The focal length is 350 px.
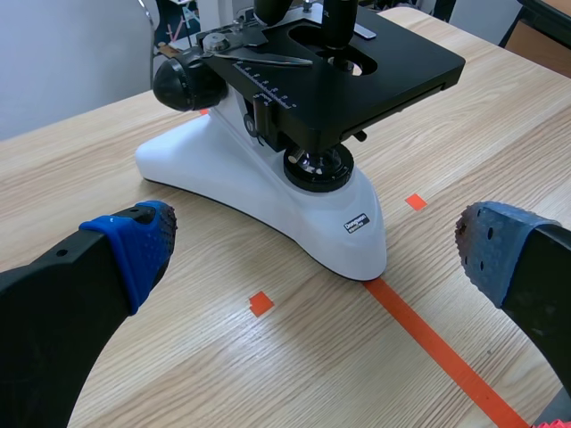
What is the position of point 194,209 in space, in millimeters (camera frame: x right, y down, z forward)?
(-105, -12, 389)

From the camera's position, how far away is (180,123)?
485mm

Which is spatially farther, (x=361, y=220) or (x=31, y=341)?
(x=361, y=220)

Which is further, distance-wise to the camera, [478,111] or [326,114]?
[478,111]

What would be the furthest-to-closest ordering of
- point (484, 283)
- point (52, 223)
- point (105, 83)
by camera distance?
point (105, 83), point (52, 223), point (484, 283)

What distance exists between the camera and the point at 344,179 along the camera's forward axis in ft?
1.025

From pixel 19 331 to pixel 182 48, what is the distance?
4.482ft

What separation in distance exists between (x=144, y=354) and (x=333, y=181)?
0.217m

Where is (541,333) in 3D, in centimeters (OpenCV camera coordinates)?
(6.3, 2.8, 8.6)

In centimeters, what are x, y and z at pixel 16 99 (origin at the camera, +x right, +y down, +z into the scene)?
(-84.7, -37.7, 108.1)

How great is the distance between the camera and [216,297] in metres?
0.325

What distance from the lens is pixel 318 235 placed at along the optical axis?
1.008ft

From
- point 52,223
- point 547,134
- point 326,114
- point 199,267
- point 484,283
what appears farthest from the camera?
point 547,134

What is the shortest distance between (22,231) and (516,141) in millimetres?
615

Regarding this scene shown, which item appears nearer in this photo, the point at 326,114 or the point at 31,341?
the point at 31,341

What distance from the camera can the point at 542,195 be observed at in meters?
0.414

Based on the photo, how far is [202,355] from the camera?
0.292m

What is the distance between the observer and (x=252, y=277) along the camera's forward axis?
0.338 meters

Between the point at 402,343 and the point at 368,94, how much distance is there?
209 mm

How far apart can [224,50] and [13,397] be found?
0.244 m

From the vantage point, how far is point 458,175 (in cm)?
43.2

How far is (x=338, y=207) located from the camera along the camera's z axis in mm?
311

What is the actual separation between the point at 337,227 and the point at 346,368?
0.117 meters
